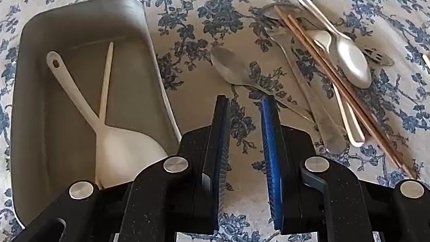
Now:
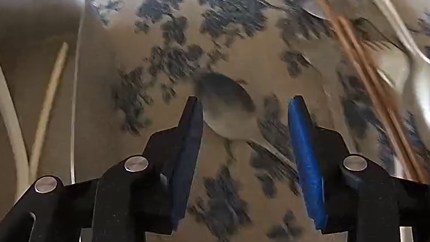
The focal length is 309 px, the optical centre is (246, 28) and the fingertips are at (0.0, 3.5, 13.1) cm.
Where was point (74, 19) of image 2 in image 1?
[131, 22]
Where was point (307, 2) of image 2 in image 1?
[266, 12]
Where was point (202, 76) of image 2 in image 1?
[210, 54]
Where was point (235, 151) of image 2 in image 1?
[237, 91]
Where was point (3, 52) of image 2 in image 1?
[59, 52]
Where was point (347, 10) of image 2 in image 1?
[292, 13]
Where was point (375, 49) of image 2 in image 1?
[312, 32]
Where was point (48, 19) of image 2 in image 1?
[106, 23]
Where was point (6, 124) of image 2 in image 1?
[72, 98]
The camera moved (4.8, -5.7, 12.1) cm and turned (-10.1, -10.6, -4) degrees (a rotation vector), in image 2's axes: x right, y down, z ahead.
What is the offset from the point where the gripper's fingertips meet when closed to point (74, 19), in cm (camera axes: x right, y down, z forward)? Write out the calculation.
Same point in image 1: (131, 22)
Lens distortion: too large to triangulate
Depth by eye ≈ 18.6 cm
Right of the camera ≈ -11.7 cm
Down from the camera ≈ -0.6 cm
Offset = (right, down, depth) − fingertips = (-11.7, -0.6, 18.6) − (0.0, 3.5, 13.1) = (-11.7, -4.1, 5.5) cm
Would the fingertips close on that exact spot? no
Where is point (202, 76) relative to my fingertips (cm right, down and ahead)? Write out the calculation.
Same point in image 1: (210, 54)
Lens distortion: small
Corrected for the turn = (210, 54) rotated by (10.1, 10.6, 4) degrees = (268, -1)
Shift in y = -1 − 76 = -77 px
Pixels from centre = -1 − 28 = -29 px
Depth = (focal length × move down − pixels from centre × move ahead) ÷ shift = (309 × (-5.7) − (-29) × 12.1) ÷ (-77) = (-1761.3 − (-350.9)) ÷ (-77) = -1410.4 ÷ (-77) = 18.3 cm
Right of the camera = (x − centre x) × depth ÷ focal length = (202 − 246) × 18.3 ÷ 309 = -2.6 cm
Down from the camera = (y − centre y) × depth ÷ focal length = (76 − 28) × 18.3 ÷ 309 = 2.8 cm
Offset = (right, down, depth) − fingertips = (-2.6, 2.8, 18.3) − (0.0, 3.5, 13.1) = (-2.6, -0.7, 5.2) cm
Would the fingertips close on that exact spot? no
